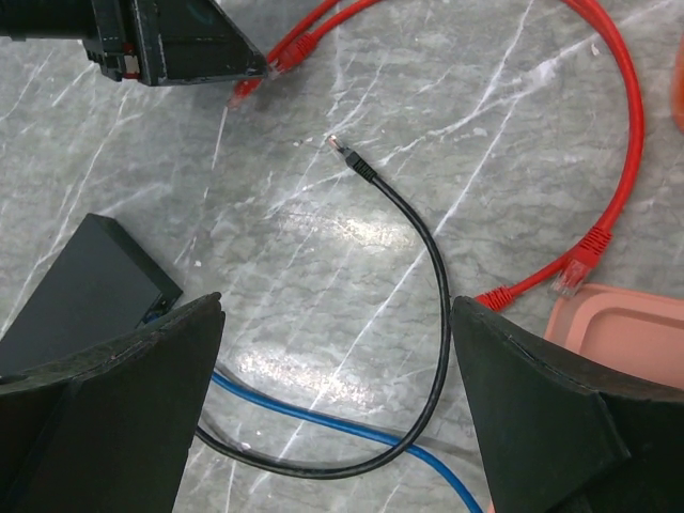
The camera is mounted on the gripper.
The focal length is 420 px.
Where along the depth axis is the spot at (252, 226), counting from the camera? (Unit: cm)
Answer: 32.2 cm
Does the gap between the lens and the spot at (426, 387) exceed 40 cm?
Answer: no
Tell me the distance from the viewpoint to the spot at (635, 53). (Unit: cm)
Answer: 25.6 cm
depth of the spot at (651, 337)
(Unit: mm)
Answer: 225 mm
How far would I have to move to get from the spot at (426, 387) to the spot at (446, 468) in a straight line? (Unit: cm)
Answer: 4.8 cm
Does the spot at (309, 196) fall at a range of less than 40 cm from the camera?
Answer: yes
